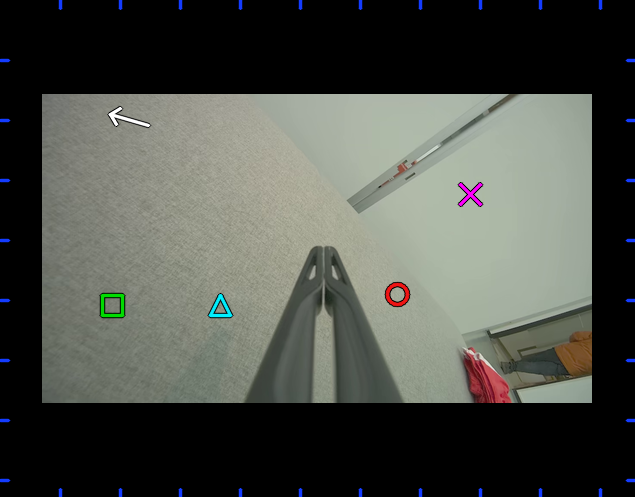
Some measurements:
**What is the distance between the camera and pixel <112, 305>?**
0.115 metres

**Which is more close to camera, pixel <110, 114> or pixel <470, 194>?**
Pixel <110, 114>

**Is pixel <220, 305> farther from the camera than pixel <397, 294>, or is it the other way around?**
Pixel <397, 294>

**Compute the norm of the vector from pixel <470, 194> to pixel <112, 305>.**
0.902 metres

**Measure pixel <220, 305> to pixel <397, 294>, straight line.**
0.322 metres

